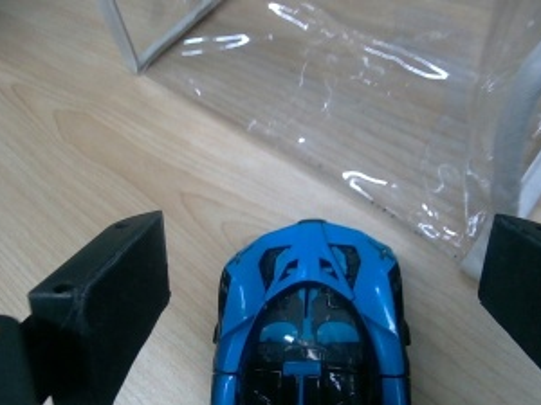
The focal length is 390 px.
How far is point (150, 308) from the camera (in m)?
0.086
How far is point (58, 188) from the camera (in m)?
0.221
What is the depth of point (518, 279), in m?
0.084
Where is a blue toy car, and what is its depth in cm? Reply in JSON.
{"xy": [312, 333], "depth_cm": 12.6}
